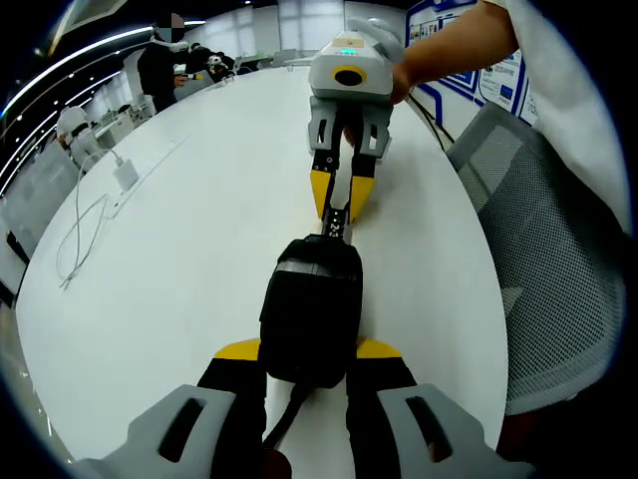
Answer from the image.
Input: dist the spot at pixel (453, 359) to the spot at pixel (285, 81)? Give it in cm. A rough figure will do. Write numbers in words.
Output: one hundred twelve centimetres
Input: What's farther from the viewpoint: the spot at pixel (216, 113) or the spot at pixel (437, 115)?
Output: the spot at pixel (437, 115)
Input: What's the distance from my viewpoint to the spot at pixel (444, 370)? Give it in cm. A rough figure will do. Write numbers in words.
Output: thirteen centimetres
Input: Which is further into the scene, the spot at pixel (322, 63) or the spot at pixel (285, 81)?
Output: the spot at pixel (285, 81)
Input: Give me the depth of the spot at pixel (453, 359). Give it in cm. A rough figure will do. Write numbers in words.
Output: thirteen centimetres
